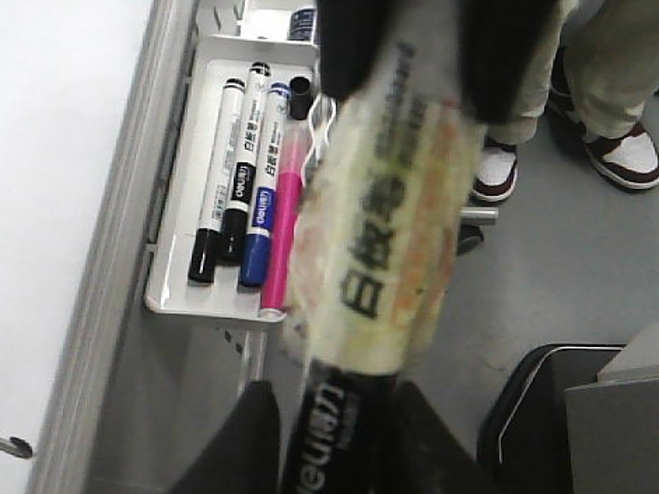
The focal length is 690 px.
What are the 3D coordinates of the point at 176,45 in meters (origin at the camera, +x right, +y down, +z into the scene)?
(-0.065, -0.086, 0.294)

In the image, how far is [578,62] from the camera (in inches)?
43.98

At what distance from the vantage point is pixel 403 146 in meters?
0.095

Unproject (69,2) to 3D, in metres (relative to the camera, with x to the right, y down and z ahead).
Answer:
(-0.100, -0.095, 0.267)

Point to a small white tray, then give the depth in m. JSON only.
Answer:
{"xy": [168, 300], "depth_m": 0.407}

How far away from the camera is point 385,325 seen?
0.102m

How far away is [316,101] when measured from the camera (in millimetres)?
457

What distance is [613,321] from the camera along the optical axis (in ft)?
3.585

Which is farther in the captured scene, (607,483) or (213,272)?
(607,483)

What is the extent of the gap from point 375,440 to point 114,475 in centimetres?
29.1

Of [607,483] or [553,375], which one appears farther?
[553,375]

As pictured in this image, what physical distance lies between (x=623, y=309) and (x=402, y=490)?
1110 millimetres

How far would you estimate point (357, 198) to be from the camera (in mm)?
98

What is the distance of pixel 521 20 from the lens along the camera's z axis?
8.4 cm

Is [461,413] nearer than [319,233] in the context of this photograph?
No

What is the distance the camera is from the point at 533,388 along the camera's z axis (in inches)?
36.36

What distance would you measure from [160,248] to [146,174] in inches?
5.97

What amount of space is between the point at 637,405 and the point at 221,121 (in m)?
0.502
